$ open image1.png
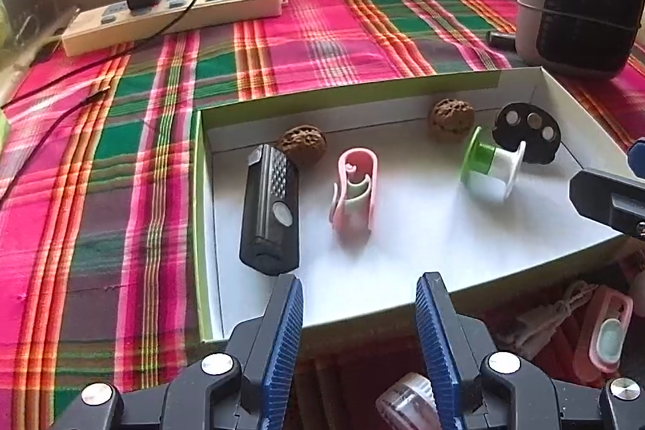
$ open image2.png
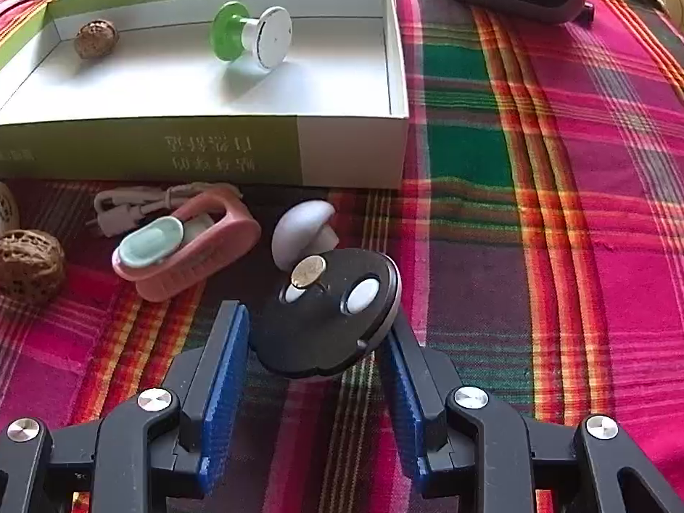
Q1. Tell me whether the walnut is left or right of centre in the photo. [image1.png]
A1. Right

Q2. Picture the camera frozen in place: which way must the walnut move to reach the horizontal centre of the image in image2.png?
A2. Right

